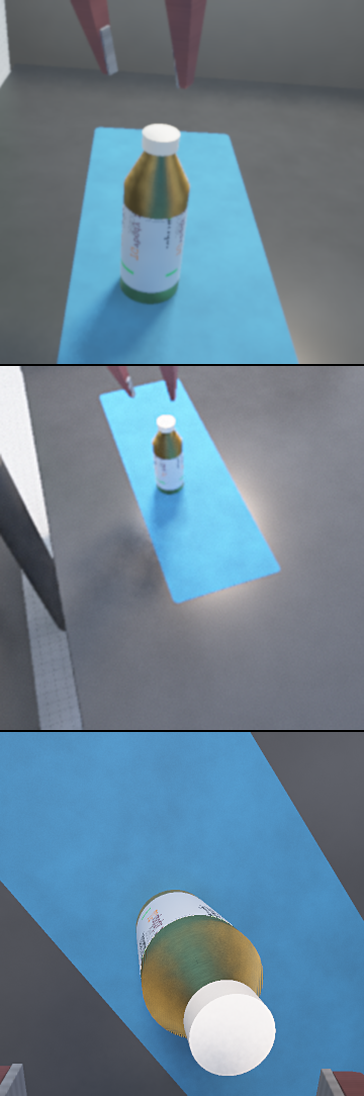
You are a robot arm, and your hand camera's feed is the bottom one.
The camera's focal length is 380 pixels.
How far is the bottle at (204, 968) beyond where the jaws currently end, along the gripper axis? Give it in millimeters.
63 millimeters
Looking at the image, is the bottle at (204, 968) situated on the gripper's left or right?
right
